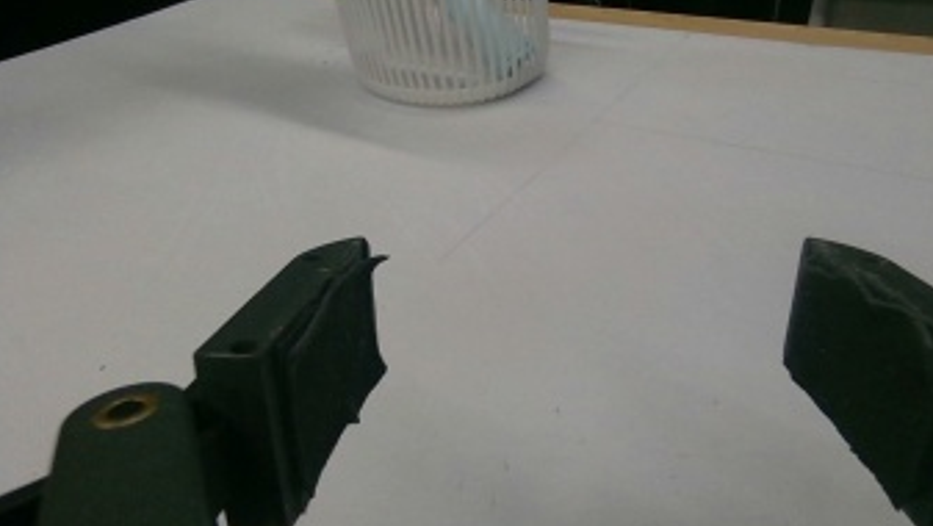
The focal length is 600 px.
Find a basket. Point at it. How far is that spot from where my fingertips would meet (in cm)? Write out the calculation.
Where the fingertips would meet: at (580, 306), depth ~ 11.2 cm
Basket: at (436, 15), depth ~ 30.7 cm
Ahead = object depth - fingertip depth = 30.7 - 11.2 = 19.5 cm
Right of the fingertips ~ -5.8 cm
Down from the fingertips ~ -13.5 cm
Total distance = sqrt(ahead**2 + right**2 + down**2) = sqrt(19.5**2 + (-5.8)**2 + (-13.5)**2) = 24.4 cm
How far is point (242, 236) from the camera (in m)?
0.26
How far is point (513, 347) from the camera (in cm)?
19.5
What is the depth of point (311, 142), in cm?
32.4
